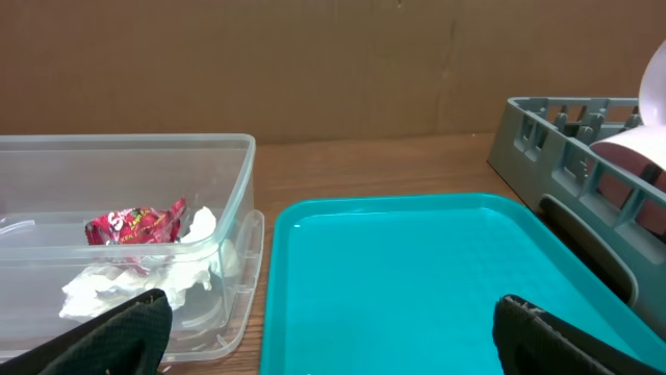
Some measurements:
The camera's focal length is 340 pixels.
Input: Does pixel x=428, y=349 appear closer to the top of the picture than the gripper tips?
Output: No.
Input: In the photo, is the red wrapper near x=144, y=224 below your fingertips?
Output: No.
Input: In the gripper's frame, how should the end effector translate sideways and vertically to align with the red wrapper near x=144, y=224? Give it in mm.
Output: The alignment correction needed for the red wrapper near x=144, y=224 in the tool frame is 163mm to the left and 83mm down.
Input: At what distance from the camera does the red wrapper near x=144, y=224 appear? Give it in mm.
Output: Roughly 289mm.
